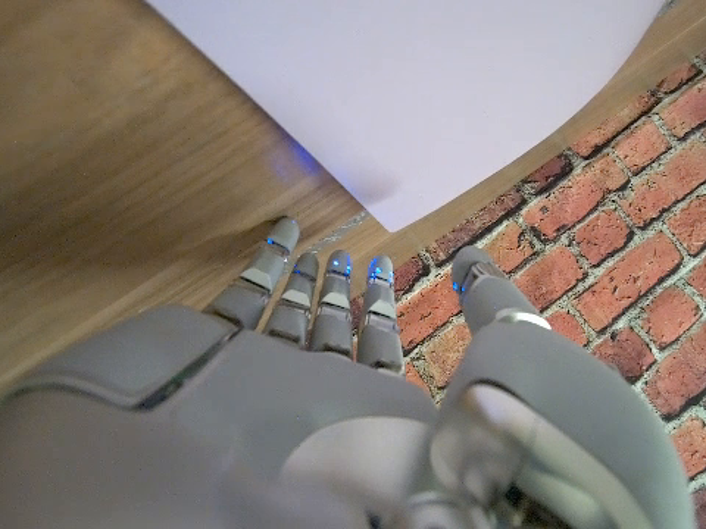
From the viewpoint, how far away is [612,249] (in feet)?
1.591

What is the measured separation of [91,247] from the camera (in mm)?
132

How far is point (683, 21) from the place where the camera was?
1.070 feet

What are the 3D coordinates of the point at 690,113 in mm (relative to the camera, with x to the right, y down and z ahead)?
(575, -237, 527)

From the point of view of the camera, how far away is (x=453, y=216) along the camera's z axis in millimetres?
448

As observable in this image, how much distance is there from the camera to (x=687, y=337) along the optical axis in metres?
0.441

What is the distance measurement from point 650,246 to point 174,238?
2.069 ft

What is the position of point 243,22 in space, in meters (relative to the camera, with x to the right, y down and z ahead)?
(-0.029, -0.060, 0.093)

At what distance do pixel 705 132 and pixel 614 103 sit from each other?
21.1cm

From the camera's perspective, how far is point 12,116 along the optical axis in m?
0.084

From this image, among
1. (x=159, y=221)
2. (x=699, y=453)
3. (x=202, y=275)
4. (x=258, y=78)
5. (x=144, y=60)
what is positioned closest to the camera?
(x=144, y=60)

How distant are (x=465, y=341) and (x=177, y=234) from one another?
1.404 feet

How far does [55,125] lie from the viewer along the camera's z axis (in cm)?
9.1

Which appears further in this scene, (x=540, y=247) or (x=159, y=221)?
(x=540, y=247)

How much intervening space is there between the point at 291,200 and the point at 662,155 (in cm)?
65.5

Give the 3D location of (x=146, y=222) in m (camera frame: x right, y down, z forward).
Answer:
(-0.080, -0.015, 0.136)

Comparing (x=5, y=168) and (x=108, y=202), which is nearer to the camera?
(x=5, y=168)

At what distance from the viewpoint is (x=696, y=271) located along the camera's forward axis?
46.1 centimetres

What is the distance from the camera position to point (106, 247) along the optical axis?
0.136 metres

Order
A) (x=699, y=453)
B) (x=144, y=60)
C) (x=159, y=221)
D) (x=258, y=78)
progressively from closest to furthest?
(x=144, y=60) < (x=258, y=78) < (x=159, y=221) < (x=699, y=453)

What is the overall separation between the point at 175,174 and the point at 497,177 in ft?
1.272

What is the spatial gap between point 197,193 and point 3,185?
0.174 ft

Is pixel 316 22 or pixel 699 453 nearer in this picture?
pixel 316 22
